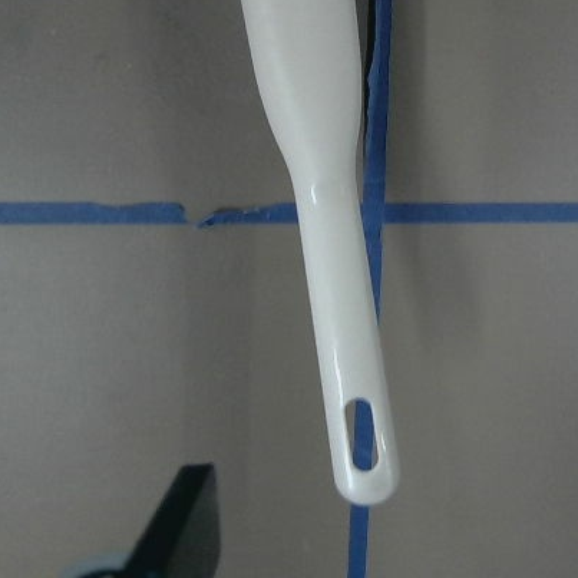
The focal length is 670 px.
Q1. How far am I from the white brush near 313,148, measured at the fingertips in meters?
A1. 0.119

